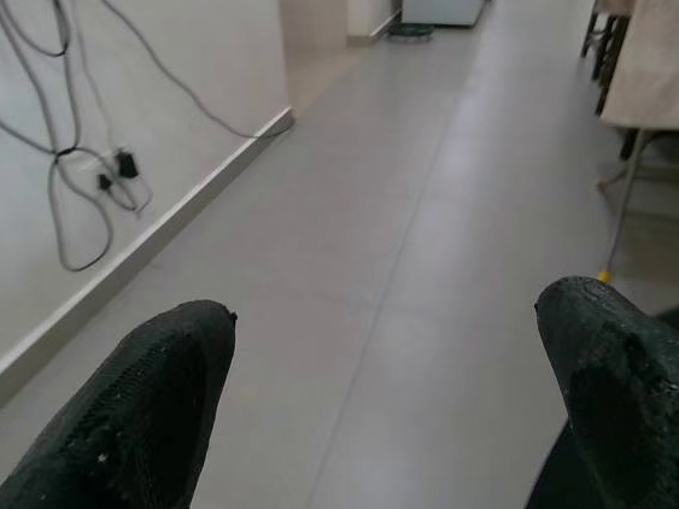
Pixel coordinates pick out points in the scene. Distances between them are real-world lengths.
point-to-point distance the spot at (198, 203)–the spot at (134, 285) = 35.0 cm
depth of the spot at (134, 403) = 6.7 cm
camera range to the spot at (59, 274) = 106.0 cm
